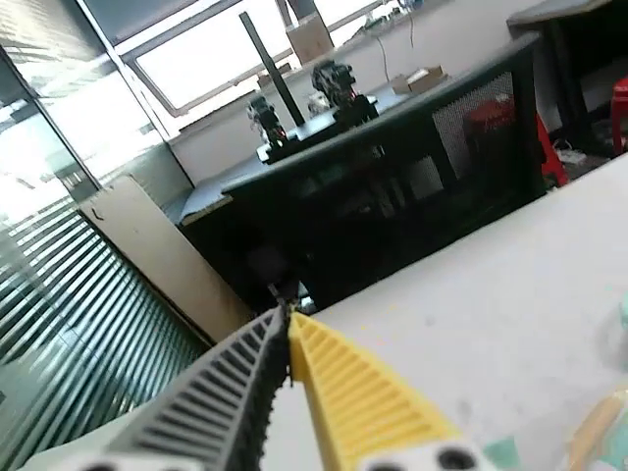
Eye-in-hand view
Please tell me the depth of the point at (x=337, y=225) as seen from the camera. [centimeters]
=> 66.7
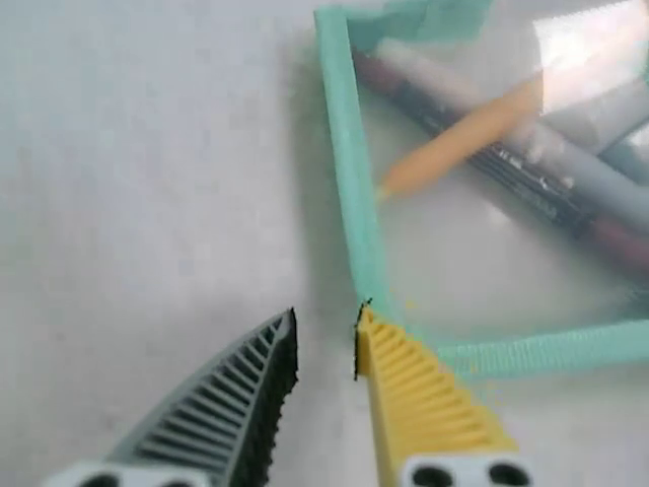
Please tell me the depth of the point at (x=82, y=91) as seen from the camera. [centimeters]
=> 17.8
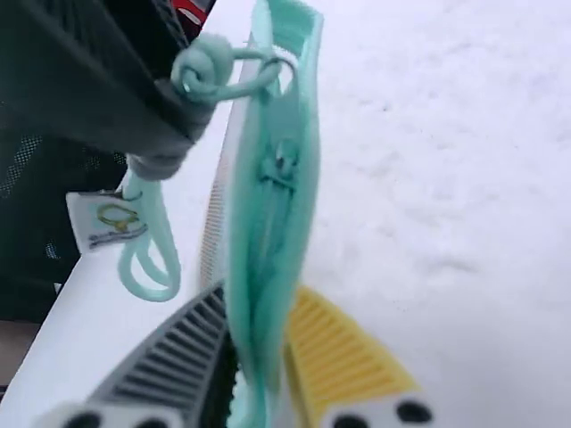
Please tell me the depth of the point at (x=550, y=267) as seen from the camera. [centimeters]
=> 17.0
